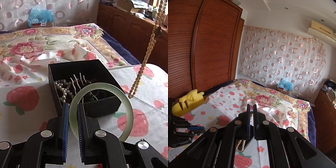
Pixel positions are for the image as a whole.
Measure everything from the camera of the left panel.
Distance (pixel <59, 14>, pixel <8, 94>) (millimetres): 1939
depth gap the black jewelry box seen at <102, 110> vs pixel <68, 152> (millimetres): 53
pixel <8, 94> distance to camera (millimetres): 285
the strawberry-print sheet seen at <6, 110> depth value (millimetres): 251
pixel <62, 73> z-depth (millimetres): 319
pixel <59, 14> depth estimate (millimetres): 1876
additional distance pixel <144, 0> beyond pixel <21, 34> (millimetres): 488
